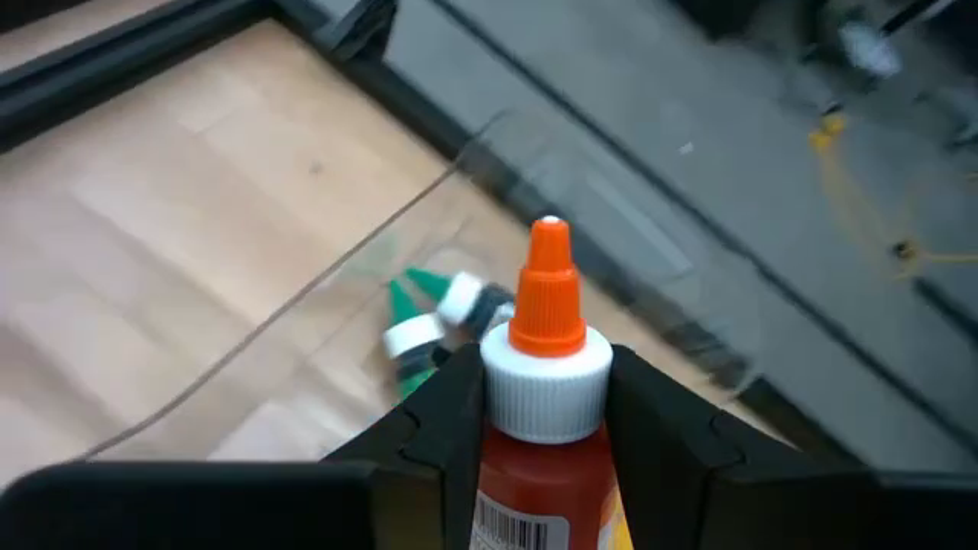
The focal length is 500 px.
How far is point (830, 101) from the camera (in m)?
2.735
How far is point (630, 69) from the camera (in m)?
2.048
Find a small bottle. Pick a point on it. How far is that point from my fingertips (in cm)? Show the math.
Where the fingertips would meet: pixel (539, 366), depth ≈ 11.0 cm
Small bottle: pixel (474, 300), depth ≈ 27.5 cm
Forward = object depth - fingertip depth = 27.5 - 11.0 = 16.5 cm
Right of the fingertips ≈ -2.1 cm
Down from the fingertips ≈ -0.8 cm
Straight-line distance = √(forward² + right² + down²) = √(16.5² + (-2.1)² + (-0.8)²) = 16.7 cm
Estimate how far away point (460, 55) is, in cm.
164.2
